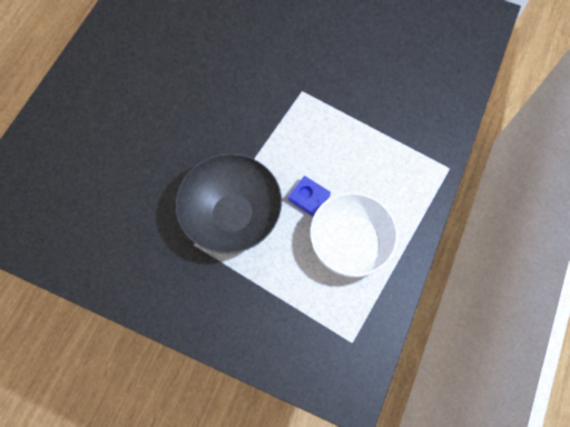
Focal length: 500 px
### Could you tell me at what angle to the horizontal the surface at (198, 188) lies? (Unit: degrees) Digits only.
42

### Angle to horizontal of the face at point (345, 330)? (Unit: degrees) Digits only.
0

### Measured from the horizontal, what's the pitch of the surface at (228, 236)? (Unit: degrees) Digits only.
30

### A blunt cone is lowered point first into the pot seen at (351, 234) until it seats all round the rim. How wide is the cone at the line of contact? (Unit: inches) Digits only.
7

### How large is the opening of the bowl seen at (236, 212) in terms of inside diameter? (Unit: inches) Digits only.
9

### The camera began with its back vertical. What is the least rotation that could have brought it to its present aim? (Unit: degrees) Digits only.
70

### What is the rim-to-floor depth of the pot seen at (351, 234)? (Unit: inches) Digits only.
3

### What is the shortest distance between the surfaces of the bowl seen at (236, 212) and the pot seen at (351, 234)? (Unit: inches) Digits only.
3

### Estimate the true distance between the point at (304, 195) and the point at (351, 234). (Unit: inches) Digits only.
6

